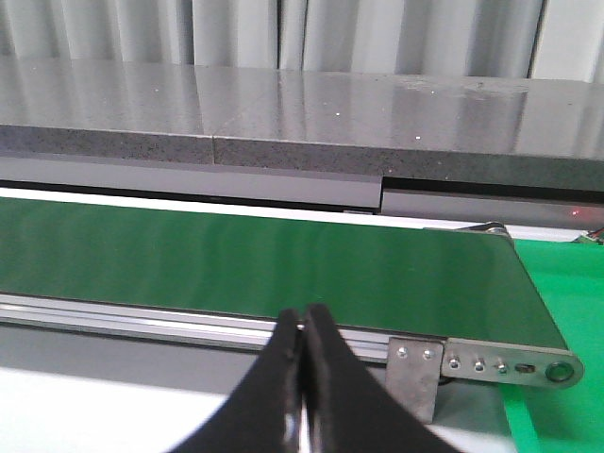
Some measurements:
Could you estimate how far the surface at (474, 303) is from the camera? 32.7 centimeters
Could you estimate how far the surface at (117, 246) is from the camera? 39.1 centimeters
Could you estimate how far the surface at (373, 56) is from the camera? 117.4 centimeters
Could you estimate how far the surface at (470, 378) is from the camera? 29.5 centimeters
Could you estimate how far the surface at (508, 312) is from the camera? 31.8 centimeters
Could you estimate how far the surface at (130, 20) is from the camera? 121.2 centimeters
